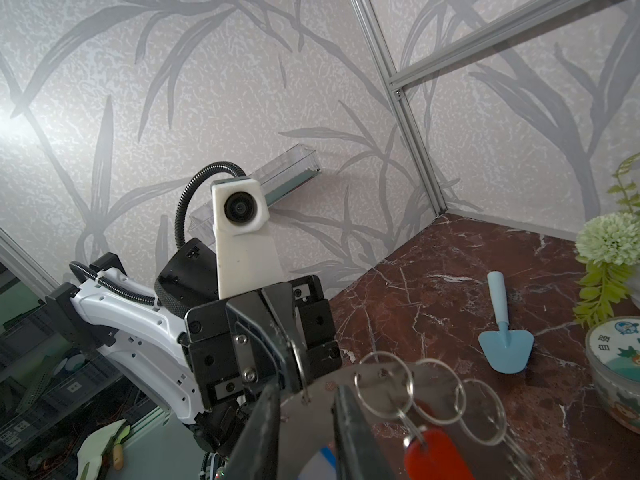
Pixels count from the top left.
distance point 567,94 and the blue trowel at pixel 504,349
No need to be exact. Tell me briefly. From point 567,94 to the blue trowel at pixel 504,349 it is 0.40 meters.
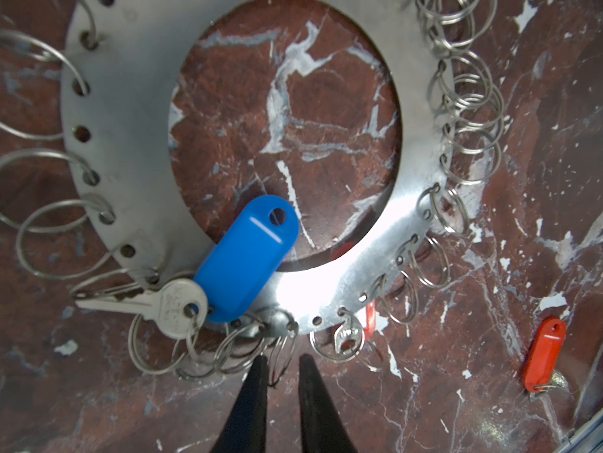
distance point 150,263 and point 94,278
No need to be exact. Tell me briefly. From point 150,263 to point 94,278 it is 0.02 meters.
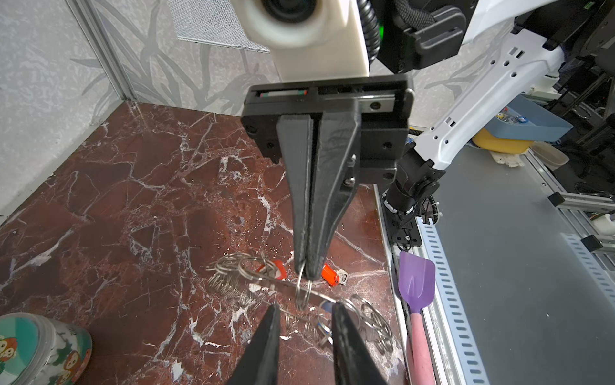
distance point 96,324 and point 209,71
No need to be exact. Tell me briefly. From point 96,324 to point 209,71 it is 0.59 meters.
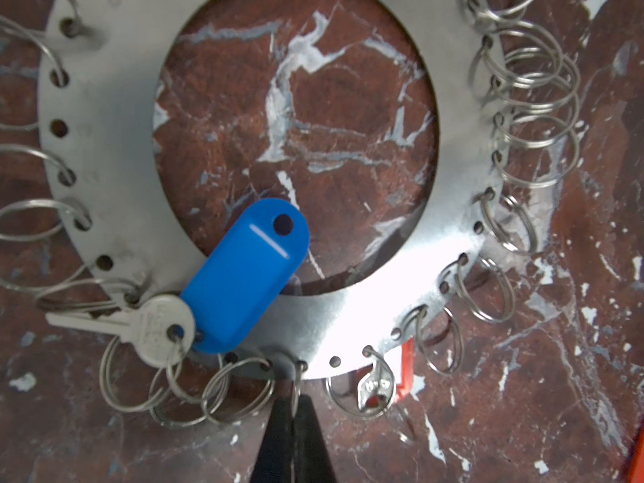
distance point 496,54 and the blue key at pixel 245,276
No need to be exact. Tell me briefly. From point 496,54 to the blue key at pixel 245,276 it is 0.10 meters.
